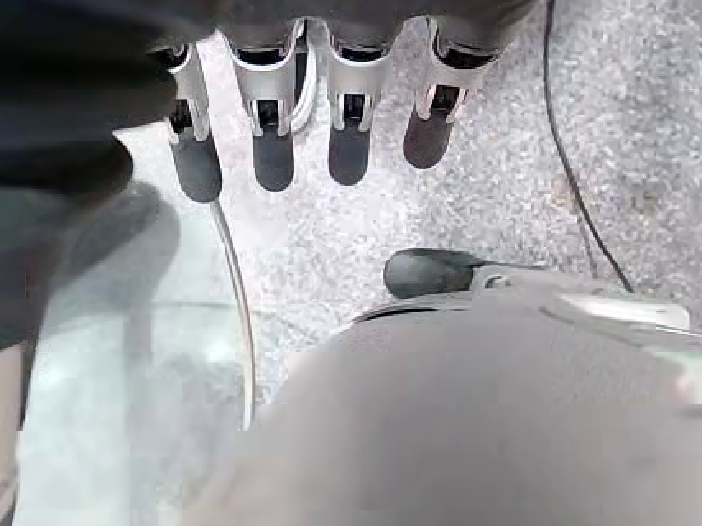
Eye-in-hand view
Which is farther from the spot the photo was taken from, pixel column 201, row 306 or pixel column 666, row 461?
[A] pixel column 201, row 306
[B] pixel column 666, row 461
A
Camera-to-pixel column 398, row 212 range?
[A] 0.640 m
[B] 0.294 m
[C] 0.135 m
A
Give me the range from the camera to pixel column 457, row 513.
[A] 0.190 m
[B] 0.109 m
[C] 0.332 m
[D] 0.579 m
B
